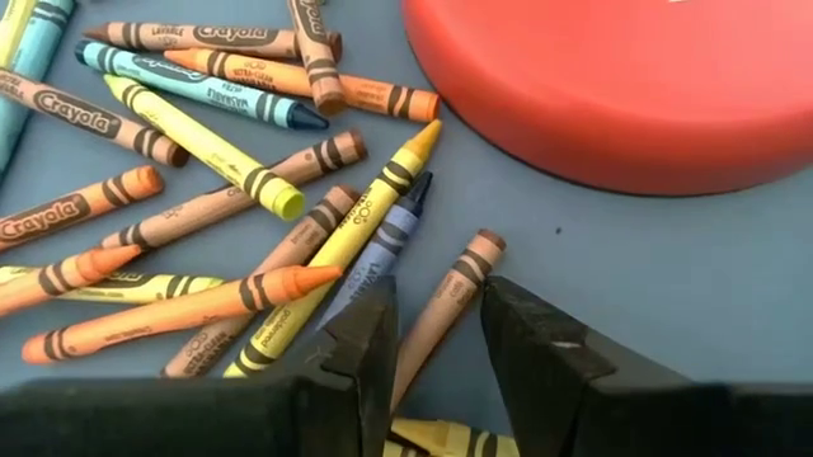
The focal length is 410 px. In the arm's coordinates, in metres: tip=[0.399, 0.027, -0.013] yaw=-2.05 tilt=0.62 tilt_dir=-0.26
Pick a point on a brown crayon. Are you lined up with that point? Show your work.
Brown crayon: at (443, 305)
Where the gripper would land if it went straight down: (447, 298)
Error right in the image ≈ -0.001 m
Error up in the image ≈ -0.002 m
Image right, in the arm's axes = (cos(yaw), sin(yaw)) = (cos(-2.05), sin(-2.05)) = (-0.461, -0.887)
Image up, in the arm's axes = (-sin(yaw), cos(yaw)) = (0.887, -0.461)
Move = error right × image right + error up × image up = -0.001 × (-0.461, -0.887) + (-0.002) × (0.887, -0.461) = (-0.001, 0.002) m
Target = tip + move = (0.399, 0.027) + (-0.001, 0.002) = (0.398, 0.029) m
Length of the move = √((-0.001)² + 0.002²) = 0.002 m
Lined up (within 0.02 m)? 0.002 < 0.02, so yes
